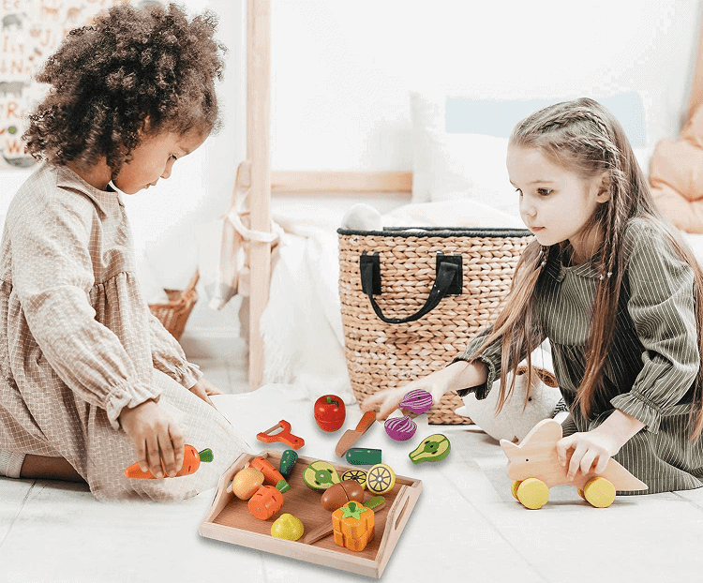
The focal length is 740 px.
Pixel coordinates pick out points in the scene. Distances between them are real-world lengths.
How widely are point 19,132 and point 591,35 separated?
1579 millimetres

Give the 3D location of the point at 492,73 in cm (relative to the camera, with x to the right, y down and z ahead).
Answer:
(39, -61, 205)

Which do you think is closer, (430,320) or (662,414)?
(662,414)

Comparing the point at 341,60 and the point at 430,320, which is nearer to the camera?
the point at 430,320

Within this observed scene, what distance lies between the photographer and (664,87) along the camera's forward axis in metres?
2.12

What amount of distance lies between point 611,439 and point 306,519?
37 cm

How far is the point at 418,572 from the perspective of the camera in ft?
2.40

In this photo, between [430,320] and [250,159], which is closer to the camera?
[430,320]

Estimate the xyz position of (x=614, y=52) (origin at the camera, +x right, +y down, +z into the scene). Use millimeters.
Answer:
(749, -683, 2104)

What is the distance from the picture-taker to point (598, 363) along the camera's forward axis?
965 mm

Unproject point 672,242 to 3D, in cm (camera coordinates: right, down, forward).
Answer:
(41, -6, 94)

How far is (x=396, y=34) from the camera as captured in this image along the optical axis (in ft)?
6.55

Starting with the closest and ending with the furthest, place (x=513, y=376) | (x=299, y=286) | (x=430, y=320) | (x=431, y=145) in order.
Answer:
(x=513, y=376)
(x=430, y=320)
(x=299, y=286)
(x=431, y=145)

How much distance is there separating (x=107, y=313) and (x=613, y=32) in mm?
1732

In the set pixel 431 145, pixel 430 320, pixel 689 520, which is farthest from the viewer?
pixel 431 145

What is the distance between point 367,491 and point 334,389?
0.59 meters

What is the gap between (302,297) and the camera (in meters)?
1.54

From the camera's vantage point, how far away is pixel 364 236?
1318 mm

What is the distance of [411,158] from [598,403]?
1.14 metres

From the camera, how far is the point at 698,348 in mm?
940

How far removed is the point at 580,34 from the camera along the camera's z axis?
2082 mm

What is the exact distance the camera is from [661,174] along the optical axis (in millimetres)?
1926

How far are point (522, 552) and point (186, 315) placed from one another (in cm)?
119
